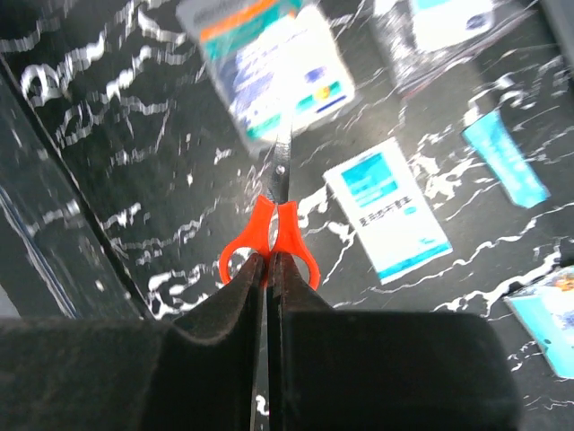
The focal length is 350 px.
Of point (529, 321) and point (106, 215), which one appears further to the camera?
point (106, 215)

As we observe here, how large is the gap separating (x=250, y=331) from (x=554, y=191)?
269 mm

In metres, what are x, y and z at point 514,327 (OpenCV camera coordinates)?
(0.181, 0.086, 0.278)

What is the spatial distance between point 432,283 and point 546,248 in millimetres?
87

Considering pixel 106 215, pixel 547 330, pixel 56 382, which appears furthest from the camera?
pixel 106 215

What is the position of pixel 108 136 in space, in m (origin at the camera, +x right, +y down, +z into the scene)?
(-0.153, -0.071, 0.300)

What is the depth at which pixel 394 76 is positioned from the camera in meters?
0.257

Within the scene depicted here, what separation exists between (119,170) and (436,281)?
281mm

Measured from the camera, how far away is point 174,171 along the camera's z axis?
0.297 m

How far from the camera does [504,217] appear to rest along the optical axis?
0.265 m

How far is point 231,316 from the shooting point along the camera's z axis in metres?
0.079

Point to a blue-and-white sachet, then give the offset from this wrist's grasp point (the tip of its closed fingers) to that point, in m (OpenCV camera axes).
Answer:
(385,220), offset (0.085, -0.015, 0.127)

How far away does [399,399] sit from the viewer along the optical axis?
30 millimetres

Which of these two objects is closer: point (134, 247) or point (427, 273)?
point (427, 273)

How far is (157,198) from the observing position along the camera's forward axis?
30.4cm

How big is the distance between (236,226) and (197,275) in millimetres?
58

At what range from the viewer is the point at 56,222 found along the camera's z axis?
0.323 m

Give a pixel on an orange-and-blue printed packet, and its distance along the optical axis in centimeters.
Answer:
(270,67), 26.7 centimeters

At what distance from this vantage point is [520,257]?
268 mm
